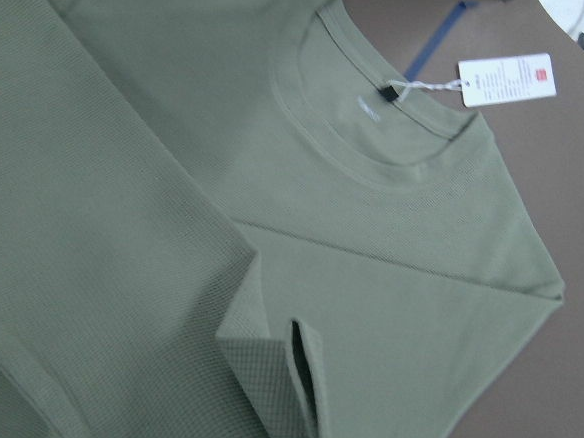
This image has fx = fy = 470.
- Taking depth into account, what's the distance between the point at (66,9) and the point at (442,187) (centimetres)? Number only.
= 31.8
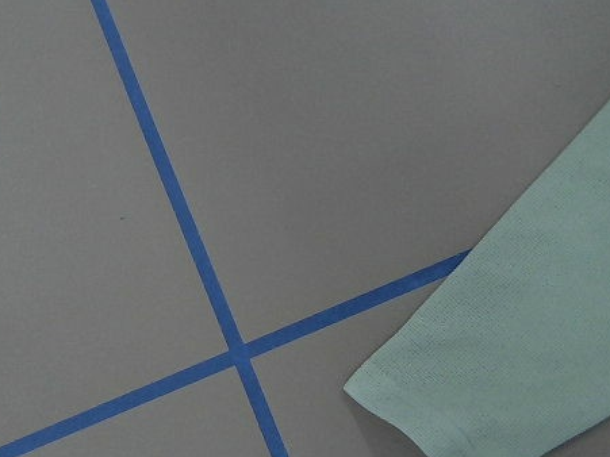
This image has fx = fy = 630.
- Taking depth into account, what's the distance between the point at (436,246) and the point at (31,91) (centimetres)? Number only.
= 29.3
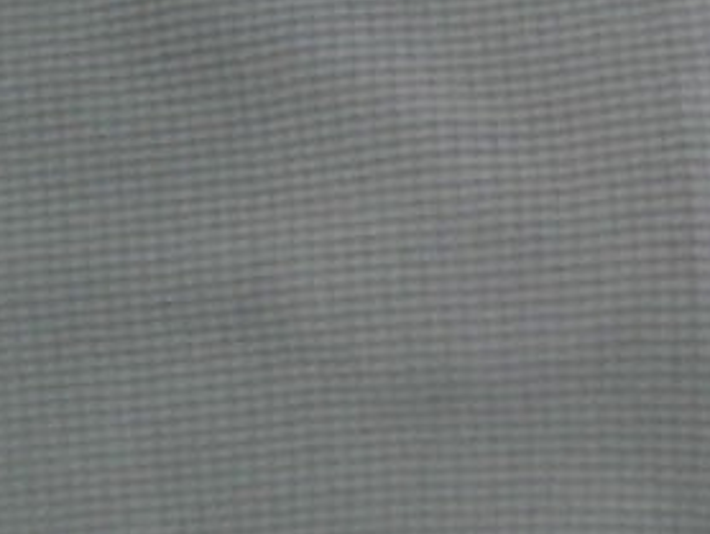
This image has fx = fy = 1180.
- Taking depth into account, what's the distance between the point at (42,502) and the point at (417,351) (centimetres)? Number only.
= 5.4
